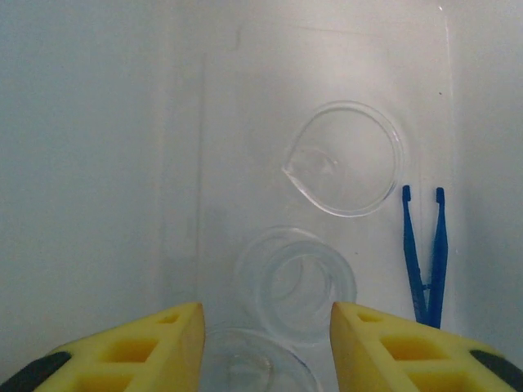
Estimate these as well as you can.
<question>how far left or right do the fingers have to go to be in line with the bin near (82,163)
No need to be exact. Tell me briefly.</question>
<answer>Best guess: 10 centimeters to the left.</answer>
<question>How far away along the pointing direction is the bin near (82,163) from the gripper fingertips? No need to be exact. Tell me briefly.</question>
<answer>10 centimeters or so.</answer>
